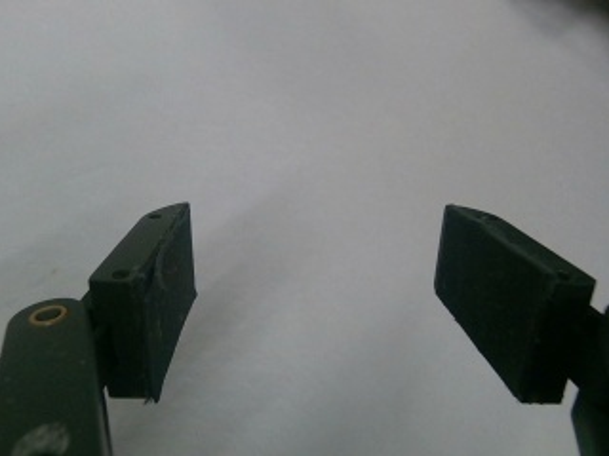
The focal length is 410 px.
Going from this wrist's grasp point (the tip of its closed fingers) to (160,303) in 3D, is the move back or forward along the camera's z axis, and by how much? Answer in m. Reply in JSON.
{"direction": "back", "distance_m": 0.037}

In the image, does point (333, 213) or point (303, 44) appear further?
point (303, 44)

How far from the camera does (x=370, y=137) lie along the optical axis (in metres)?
0.20

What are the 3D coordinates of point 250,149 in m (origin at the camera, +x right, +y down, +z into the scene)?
(-0.023, -0.034, 0.174)

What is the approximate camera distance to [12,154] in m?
0.13

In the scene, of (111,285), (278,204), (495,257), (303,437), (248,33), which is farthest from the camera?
(248,33)

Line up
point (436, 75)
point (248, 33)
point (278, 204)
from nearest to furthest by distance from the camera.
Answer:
1. point (278, 204)
2. point (248, 33)
3. point (436, 75)

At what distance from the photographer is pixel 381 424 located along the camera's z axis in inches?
5.69

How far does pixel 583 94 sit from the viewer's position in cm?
30.6

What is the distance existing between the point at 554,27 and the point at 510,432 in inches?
12.48

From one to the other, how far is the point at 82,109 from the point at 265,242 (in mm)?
87

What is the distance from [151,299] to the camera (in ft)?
0.23

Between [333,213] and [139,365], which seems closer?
[139,365]

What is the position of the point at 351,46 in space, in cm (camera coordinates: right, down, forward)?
(2.6, -10.2, 23.3)

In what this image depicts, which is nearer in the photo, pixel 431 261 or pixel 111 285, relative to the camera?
pixel 111 285

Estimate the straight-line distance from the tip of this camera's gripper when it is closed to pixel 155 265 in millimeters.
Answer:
48

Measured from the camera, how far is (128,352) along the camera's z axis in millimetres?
68

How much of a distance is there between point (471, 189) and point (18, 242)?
0.655 ft

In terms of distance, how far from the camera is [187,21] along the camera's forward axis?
19.4 centimetres

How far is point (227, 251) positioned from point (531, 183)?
181 mm

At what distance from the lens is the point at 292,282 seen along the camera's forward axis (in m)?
0.15

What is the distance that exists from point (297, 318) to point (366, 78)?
5.51 inches

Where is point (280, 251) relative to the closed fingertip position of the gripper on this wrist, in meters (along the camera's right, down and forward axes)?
(-0.011, 0.007, 0.047)

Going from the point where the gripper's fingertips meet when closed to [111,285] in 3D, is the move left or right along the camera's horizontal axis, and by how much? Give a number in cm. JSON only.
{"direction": "left", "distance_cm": 3.3}

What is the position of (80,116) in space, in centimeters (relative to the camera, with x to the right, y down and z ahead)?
(-8.5, -4.2, 15.0)

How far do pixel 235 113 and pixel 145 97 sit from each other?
38mm

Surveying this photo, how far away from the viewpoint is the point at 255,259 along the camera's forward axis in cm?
15.3
